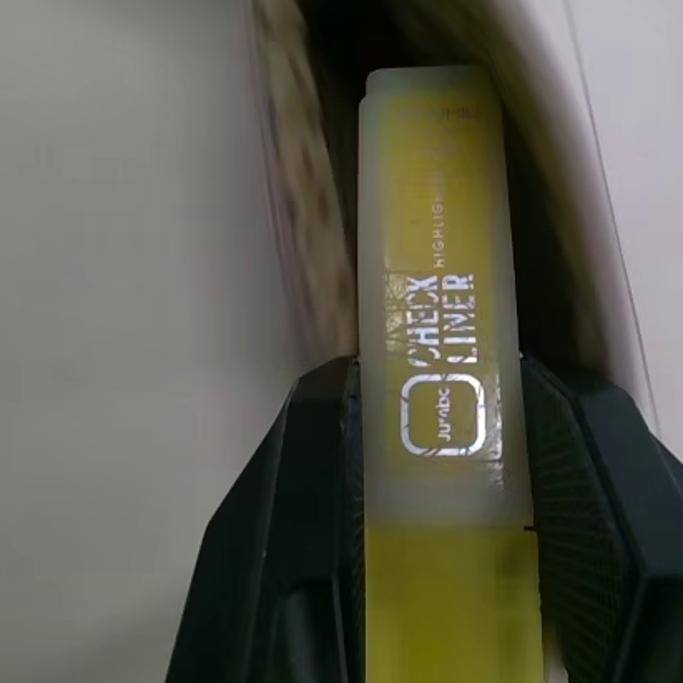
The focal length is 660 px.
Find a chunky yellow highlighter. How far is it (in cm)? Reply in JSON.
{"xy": [454, 620], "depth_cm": 8.4}
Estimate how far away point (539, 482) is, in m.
0.083
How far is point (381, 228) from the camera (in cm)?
10.1
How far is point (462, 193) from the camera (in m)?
0.101
